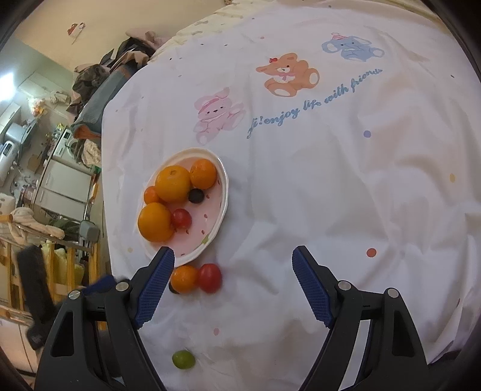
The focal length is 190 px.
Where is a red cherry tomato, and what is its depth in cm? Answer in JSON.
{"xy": [209, 281], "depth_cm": 20.8}
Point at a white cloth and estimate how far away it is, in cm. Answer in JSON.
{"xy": [378, 167], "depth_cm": 15.6}
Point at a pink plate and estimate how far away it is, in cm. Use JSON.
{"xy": [188, 243], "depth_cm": 26.7}
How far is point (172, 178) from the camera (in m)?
0.267
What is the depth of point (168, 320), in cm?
22.7
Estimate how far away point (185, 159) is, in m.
0.311
